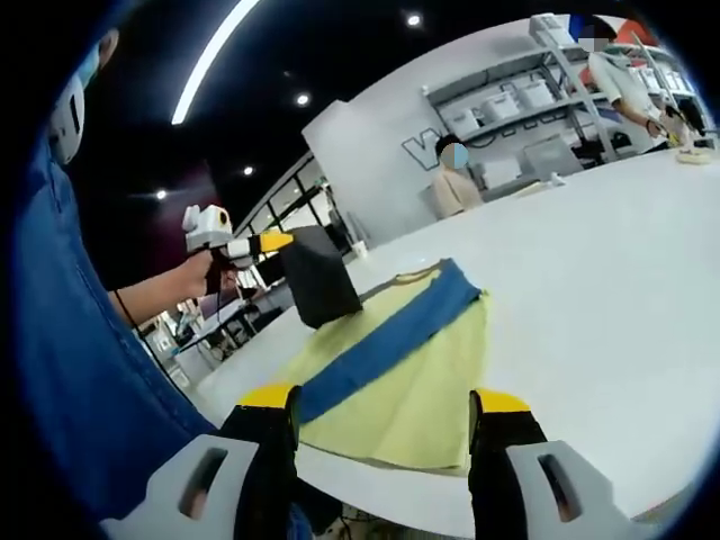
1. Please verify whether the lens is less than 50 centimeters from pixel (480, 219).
no
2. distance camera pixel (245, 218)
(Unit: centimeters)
506
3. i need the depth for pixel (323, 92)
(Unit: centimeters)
247
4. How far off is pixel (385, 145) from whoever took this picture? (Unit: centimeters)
263
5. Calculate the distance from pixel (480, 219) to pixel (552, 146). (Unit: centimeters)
128
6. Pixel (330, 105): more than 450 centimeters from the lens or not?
no
